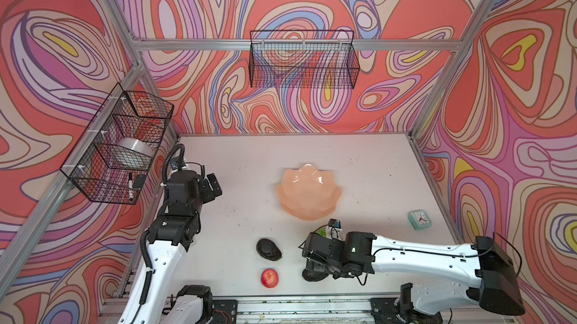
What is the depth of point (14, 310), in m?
0.521
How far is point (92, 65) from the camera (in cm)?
74.1
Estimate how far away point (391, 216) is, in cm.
95.9
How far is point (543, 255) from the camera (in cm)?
65.1
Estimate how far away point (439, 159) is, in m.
1.093
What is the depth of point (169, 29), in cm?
88.9
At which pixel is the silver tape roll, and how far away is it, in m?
(137, 145), 0.752 m
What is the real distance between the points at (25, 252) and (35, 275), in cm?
9.4
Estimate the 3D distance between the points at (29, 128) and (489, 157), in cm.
126.5
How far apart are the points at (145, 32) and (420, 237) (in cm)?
123.6
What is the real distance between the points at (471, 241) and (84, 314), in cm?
125.8
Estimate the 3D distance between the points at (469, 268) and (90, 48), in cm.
106.3
